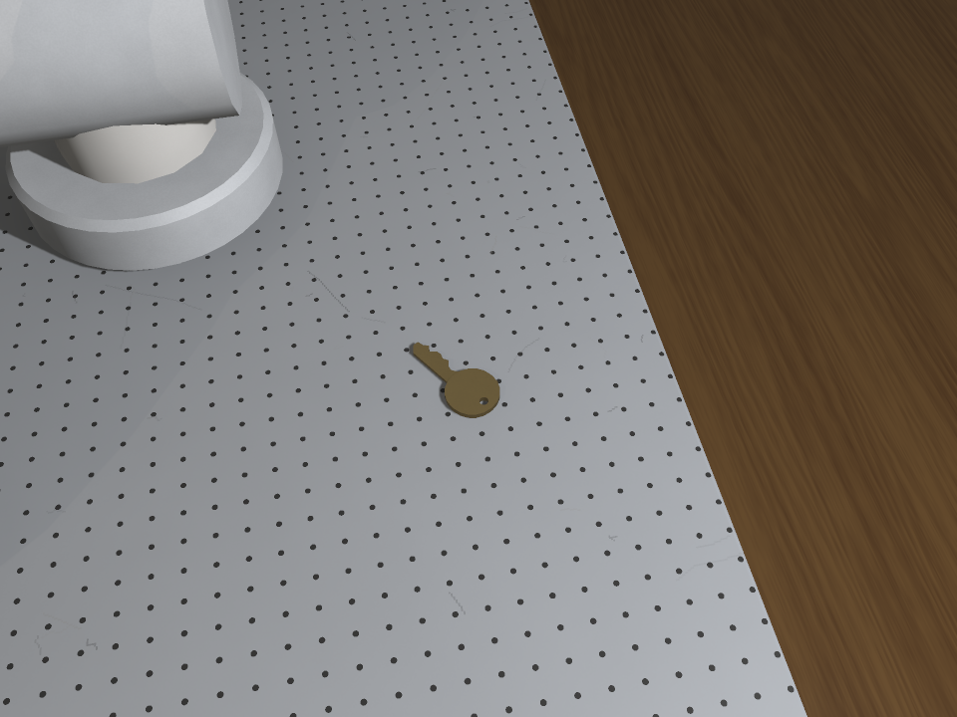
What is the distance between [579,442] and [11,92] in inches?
10.91

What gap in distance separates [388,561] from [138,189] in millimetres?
218

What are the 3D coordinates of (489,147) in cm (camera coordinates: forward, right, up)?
(49.9, 0.6, 11.6)

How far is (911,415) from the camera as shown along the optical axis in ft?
4.416

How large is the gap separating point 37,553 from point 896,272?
145.8cm

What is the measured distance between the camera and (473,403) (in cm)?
39.9

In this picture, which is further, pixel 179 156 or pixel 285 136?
pixel 285 136

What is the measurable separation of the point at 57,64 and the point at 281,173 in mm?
134

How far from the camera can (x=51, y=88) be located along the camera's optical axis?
0.372 metres

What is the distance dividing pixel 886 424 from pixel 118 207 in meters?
1.208

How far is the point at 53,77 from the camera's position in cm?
37.0

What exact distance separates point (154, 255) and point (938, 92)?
69.73 inches

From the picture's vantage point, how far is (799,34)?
1886 millimetres

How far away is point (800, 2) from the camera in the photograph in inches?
76.81

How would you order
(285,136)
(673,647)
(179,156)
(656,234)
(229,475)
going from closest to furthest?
(673,647)
(229,475)
(179,156)
(285,136)
(656,234)

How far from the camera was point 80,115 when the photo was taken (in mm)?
389

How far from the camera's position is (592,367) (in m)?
0.413

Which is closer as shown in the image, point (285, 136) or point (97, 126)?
point (97, 126)

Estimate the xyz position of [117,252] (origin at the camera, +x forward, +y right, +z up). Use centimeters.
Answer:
(43.4, -17.3, 5.1)

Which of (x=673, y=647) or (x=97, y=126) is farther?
(x=97, y=126)

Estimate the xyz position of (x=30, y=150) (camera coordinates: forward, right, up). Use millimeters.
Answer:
(449, -223, 103)

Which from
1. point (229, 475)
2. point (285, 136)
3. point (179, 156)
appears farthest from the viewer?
point (285, 136)

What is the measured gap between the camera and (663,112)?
1.748 metres
